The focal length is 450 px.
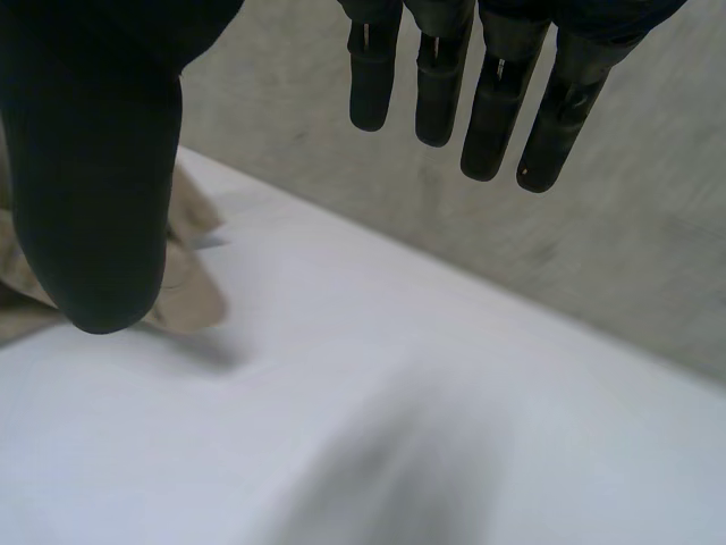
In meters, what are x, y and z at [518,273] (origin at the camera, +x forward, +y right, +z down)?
(0.610, 0.218, 0.006)

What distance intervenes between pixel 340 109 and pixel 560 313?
17.13 inches

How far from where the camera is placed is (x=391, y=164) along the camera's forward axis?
0.665 metres

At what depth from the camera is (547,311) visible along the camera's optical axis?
59.9 centimetres

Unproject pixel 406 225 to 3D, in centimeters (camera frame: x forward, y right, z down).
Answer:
(67.9, 7.2, -6.6)

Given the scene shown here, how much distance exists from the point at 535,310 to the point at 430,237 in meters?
0.179

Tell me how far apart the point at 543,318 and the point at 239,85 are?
61.8 cm

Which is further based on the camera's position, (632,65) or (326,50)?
(326,50)

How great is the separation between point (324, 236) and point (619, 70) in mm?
405

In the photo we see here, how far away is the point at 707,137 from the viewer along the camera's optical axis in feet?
1.552

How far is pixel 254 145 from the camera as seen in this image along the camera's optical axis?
0.788 metres

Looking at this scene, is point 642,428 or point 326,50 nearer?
point 642,428

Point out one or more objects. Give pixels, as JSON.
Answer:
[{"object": "tan garment", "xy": [187, 290]}]

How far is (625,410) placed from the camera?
424 millimetres

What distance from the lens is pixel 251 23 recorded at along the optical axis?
0.728 m

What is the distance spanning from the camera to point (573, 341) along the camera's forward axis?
538mm

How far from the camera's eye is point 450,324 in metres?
0.489

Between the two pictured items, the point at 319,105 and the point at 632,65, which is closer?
the point at 632,65
